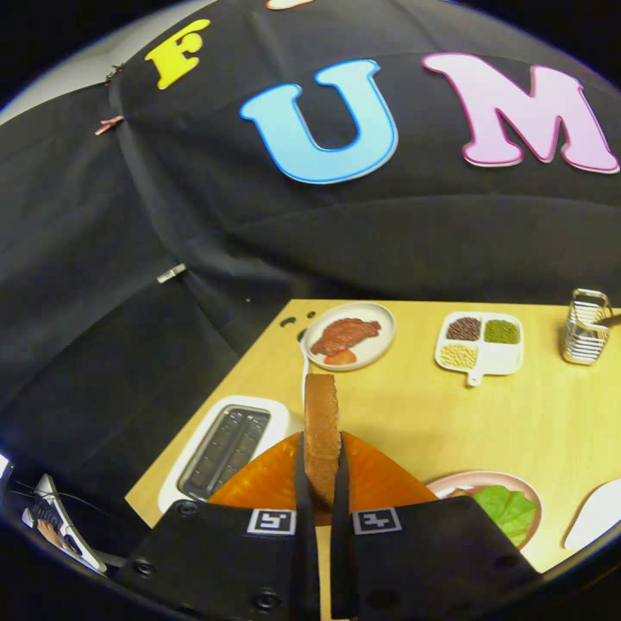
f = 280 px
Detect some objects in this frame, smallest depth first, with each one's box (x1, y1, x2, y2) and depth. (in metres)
- white plate: [427, 470, 543, 549]; 0.268 m
- white divided tray: [434, 311, 524, 386]; 0.435 m
- blue letter U: [240, 60, 398, 184]; 0.461 m
- white plate: [302, 302, 395, 371]; 0.581 m
- red meat slice: [311, 317, 380, 355]; 0.615 m

